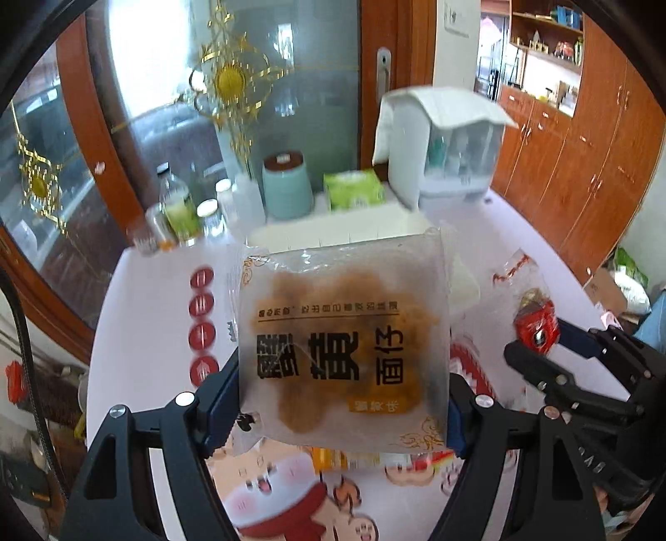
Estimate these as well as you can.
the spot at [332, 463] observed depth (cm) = 25.2
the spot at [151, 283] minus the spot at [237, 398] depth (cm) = 36.9
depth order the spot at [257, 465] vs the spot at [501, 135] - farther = spot at [501, 135]
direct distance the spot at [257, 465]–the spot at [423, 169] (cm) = 58.0
